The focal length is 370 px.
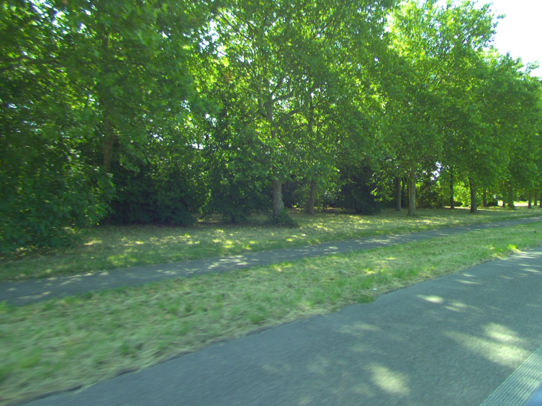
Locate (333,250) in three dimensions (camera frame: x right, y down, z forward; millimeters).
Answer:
(1999, 1463, 11794)

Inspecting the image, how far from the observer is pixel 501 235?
48.6 feet

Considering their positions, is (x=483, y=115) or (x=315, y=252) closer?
(x=315, y=252)

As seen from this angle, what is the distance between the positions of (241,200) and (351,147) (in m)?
8.01

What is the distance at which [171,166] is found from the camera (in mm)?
15881

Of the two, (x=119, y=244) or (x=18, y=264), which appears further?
(x=119, y=244)

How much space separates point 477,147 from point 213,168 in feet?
56.2

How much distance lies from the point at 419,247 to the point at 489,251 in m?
2.01

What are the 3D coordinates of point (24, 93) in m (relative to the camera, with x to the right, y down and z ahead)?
(-6.36, -2.72, 9.27)

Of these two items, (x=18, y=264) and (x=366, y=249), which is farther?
(x=366, y=249)

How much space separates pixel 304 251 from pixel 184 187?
28.8 ft

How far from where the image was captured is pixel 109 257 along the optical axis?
33.2 ft

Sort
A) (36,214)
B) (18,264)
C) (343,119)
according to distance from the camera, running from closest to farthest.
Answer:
(18,264), (36,214), (343,119)

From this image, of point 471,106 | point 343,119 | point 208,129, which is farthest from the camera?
point 471,106

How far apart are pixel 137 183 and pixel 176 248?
6.68 meters

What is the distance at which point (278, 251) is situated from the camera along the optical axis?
38.3 ft

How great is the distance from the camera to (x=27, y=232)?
382 inches

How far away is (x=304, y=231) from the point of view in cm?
1664

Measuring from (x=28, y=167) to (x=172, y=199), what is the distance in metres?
8.25

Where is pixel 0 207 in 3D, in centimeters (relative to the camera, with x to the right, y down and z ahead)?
(-710, 11, 950)

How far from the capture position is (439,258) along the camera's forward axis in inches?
332

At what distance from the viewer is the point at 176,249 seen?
448 inches

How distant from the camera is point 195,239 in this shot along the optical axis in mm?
13746
